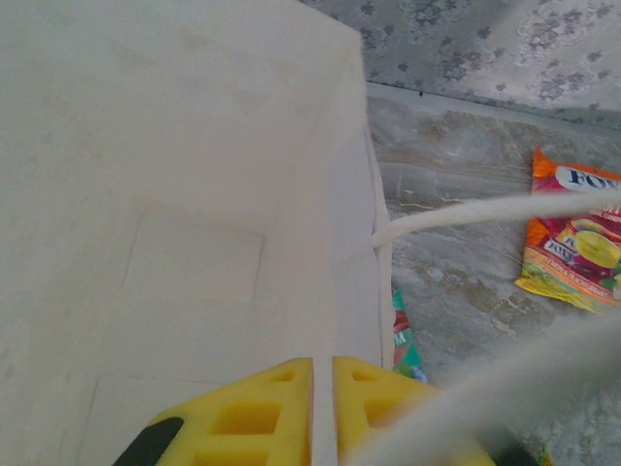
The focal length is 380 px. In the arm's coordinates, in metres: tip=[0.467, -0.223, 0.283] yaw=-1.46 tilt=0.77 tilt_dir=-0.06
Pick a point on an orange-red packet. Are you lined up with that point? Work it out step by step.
Orange-red packet: pixel (572, 254)
Spot straight below the gripper: (275, 361)
Gap right in the image ≈ 0.282 m
Gap up in the image ≈ 0.096 m
Image right, in the arm's axes = (cos(yaw), sin(yaw)) = (cos(-1.46), sin(-1.46)) = (0.111, -0.994)
Image up, in the arm's axes = (-sin(yaw), cos(yaw)) = (0.994, 0.111)
Move = gap right · image right + gap up · image up = 0.282 · (0.111, -0.994) + 0.096 · (0.994, 0.111) = (0.127, -0.270) m
Target = tip + move = (0.467, -0.223) + (0.127, -0.270) = (0.594, -0.493) m
Distance to move = √(0.127² + (-0.270)²) = 0.298 m
Lined up (within 0.02 m)? 0.298 ≥ 0.02, so no
